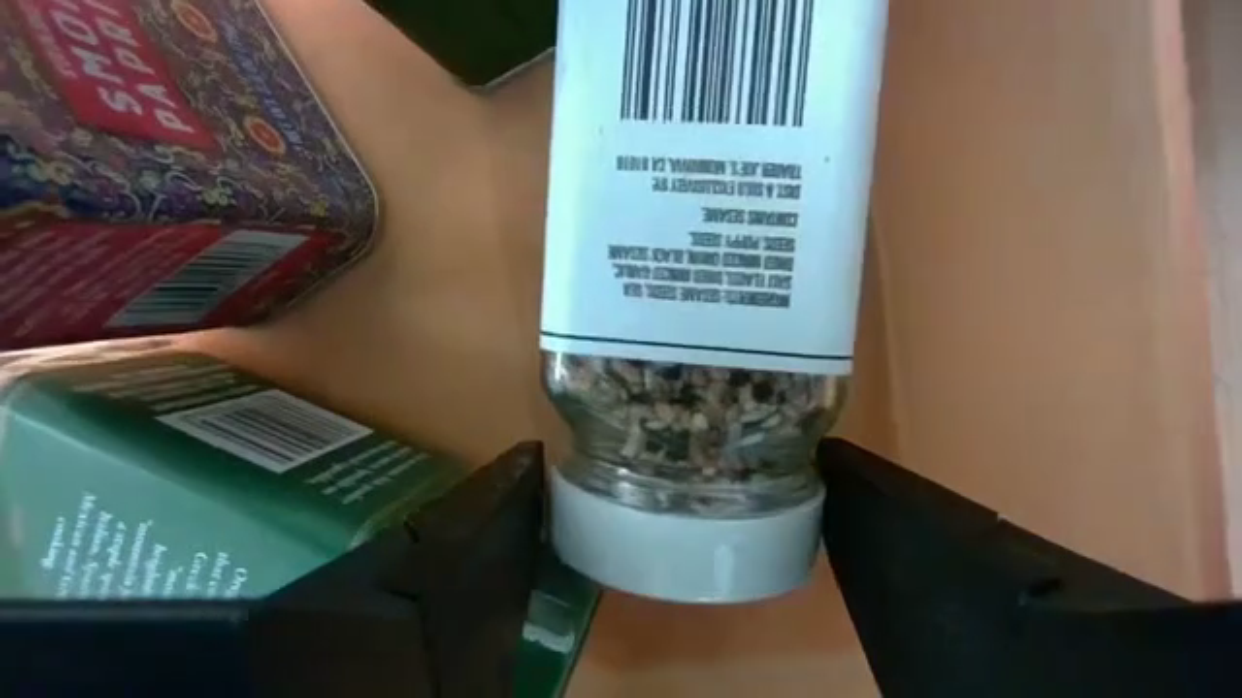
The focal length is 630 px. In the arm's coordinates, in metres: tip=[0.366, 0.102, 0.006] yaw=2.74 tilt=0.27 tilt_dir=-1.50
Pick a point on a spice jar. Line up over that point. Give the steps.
Spice jar: at (709, 291)
Spot straight below the gripper: (684, 464)
Gap right in the image ≈ 0.003 m
Gap up in the image ≈ 0.031 m
Image right, in the arm's axes = (cos(yaw), sin(yaw)) = (cos(2.74), sin(2.74)) = (-0.920, 0.391)
Image up, in the arm's axes = (-sin(yaw), cos(yaw)) = (-0.391, -0.920)
Move = gap right × image right + gap up × image up = 0.003 × (-0.920, 0.391) + 0.031 × (-0.391, -0.920) = (-0.015, -0.027) m
Target = tip + move = (0.366, 0.102) + (-0.015, -0.027) = (0.351, 0.075) m
Length of the move = √((-0.015)² + (-0.027)²) = 0.031 m
Lined up to begin with (within 0.02 m)? 0.031 ≥ 0.02, so no
